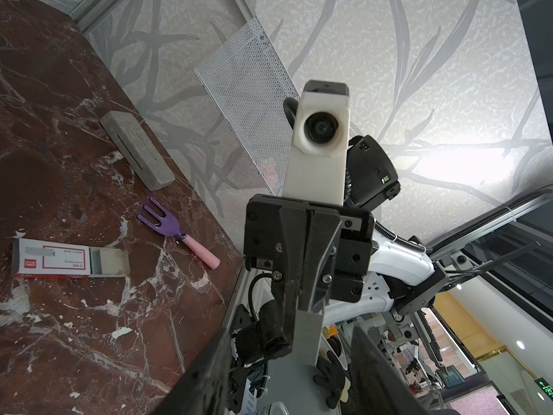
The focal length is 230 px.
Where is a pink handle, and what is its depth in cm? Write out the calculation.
Position in the image: (204, 254)
Edges: (185, 237), (218, 266)
Size in the image = sqrt((218 - 185)^2 + (266 - 237)^2) = 44 px
Physical size: about 9.9 cm
Depth = focal length * physical size / size in the image = 230 * 9.9 / 44 = 51.8 cm
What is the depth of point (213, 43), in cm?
61.6
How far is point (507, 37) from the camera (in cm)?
60.7
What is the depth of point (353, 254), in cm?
18.5
